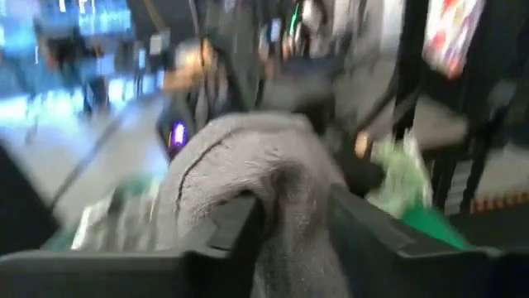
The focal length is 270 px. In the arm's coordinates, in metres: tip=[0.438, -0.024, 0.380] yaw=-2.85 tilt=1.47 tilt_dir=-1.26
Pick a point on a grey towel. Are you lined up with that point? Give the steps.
Grey towel: pixel (273, 157)
Where the gripper would land, going straight down: (293, 210)
Offset right in the image ≈ -0.005 m
Offset up in the image ≈ 0.005 m
Image right, in the arm's axes = (cos(yaw), sin(yaw)) = (cos(-2.85), sin(-2.85)) = (-0.958, -0.287)
Image up, in the arm's axes = (-sin(yaw), cos(yaw)) = (0.287, -0.958)
Move = offset right · image right + offset up · image up = -0.005 · (-0.958, -0.287) + 0.005 · (0.287, -0.958) = (0.006, -0.003) m
New position = tip + move = (0.438, -0.024) + (0.006, -0.003) = (0.444, -0.027) m
Distance to move = √(0.006² + (-0.003)²) = 0.007 m
Lined up (within 0.02 m)? 0.007 < 0.02, so yes
